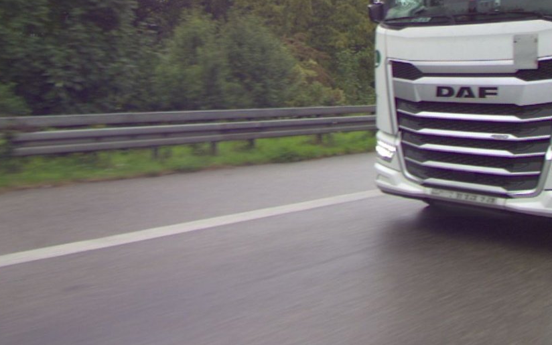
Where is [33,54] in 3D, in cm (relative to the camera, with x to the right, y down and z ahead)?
(-492, -227, 1292)

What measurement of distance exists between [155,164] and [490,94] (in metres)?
5.57

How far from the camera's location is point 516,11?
6.31 metres

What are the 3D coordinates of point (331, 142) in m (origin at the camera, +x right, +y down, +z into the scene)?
(1.12, -0.62, 14.21)

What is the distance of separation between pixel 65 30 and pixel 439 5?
8761 mm

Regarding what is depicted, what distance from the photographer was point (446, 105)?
6877mm

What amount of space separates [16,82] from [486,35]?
9.74 m

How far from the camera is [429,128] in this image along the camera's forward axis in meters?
7.03

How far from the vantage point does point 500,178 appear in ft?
21.7

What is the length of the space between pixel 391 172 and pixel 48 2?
11034mm

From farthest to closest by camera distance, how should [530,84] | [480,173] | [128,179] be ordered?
[128,179] > [480,173] > [530,84]

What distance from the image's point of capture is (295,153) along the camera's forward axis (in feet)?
40.8

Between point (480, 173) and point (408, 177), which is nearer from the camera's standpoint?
point (480, 173)

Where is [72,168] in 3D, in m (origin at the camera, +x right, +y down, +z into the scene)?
(-2.98, -0.04, 9.53)

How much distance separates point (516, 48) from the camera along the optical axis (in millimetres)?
6288

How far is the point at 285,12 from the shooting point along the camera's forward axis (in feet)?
119

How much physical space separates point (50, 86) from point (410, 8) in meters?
8.36

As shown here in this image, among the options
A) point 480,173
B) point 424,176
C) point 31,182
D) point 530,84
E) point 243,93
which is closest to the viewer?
point 530,84

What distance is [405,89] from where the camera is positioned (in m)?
7.09

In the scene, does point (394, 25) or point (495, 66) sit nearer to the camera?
point (495, 66)

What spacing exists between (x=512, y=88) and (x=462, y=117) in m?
0.64

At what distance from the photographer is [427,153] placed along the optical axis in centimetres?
713

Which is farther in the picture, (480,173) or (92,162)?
(92,162)
